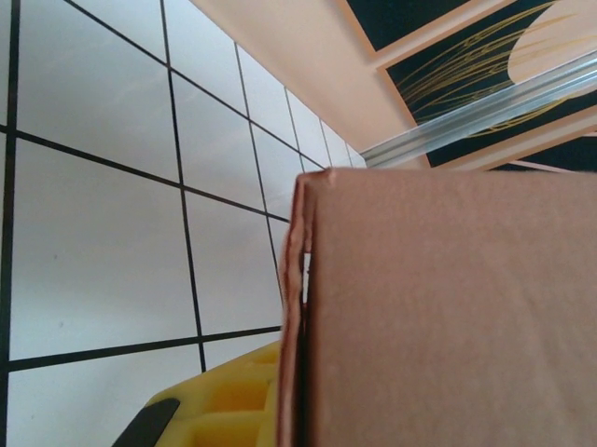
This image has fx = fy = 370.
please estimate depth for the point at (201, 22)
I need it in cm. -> 34.2 cm
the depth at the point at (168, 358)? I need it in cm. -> 19.5 cm
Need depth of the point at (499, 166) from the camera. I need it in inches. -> 26.4 in
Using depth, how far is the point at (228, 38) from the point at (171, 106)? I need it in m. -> 0.159 m
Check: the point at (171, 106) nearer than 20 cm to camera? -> nope
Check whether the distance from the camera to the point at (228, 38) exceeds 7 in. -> yep
